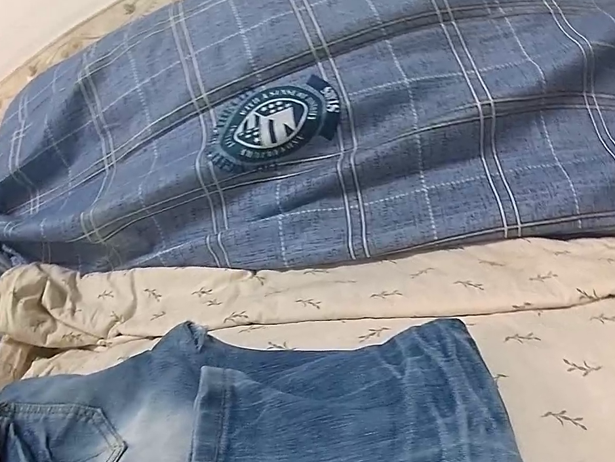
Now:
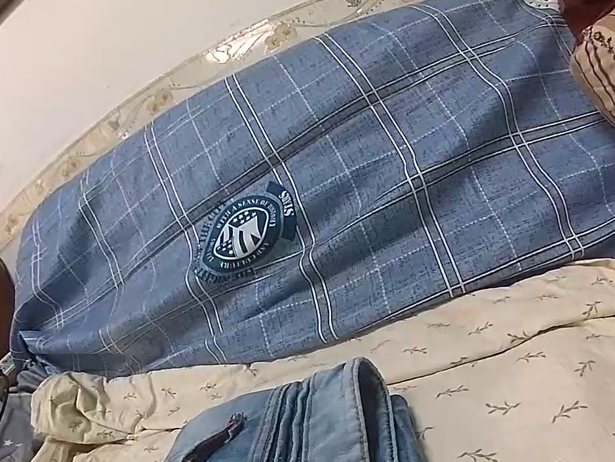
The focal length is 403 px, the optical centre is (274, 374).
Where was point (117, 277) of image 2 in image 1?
[109, 159]
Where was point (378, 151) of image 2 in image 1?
[443, 70]
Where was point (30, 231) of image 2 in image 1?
[16, 108]
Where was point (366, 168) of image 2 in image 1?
[427, 82]
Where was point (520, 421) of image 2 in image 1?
[605, 388]
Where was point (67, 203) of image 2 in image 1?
[64, 76]
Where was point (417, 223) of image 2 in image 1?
[476, 152]
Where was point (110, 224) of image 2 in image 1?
[111, 100]
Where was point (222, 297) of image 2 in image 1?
[235, 191]
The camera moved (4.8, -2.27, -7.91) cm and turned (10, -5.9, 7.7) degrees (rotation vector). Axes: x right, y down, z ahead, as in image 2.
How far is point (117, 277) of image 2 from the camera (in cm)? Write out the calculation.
Same point in image 1: (109, 159)
Lens distortion: too large to triangulate
Depth by eye: about 61.5 cm
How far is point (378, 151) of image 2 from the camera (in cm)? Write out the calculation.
Same point in image 1: (443, 70)
Lens distortion: too large to triangulate
Depth by eye: about 43.0 cm
